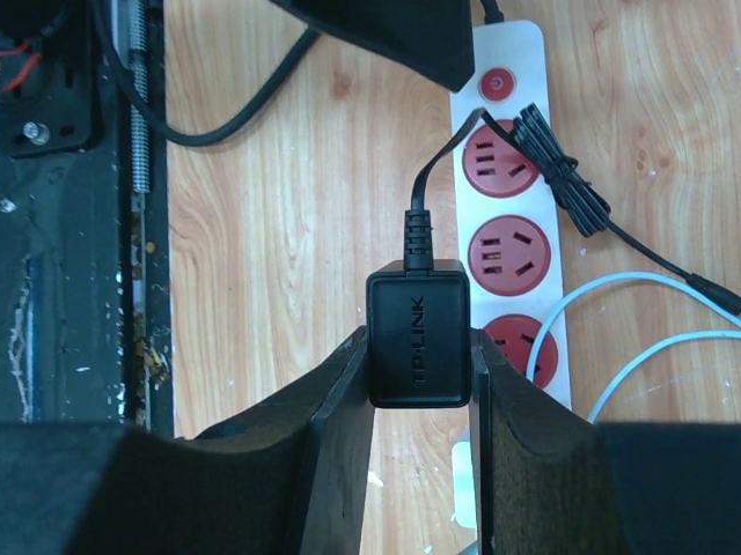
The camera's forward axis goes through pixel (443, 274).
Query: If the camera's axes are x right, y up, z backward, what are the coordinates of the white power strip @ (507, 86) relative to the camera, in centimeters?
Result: (3.0, 8.7, -23.0)
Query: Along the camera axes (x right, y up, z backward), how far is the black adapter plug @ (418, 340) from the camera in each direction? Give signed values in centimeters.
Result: (-0.6, -1.6, -12.5)
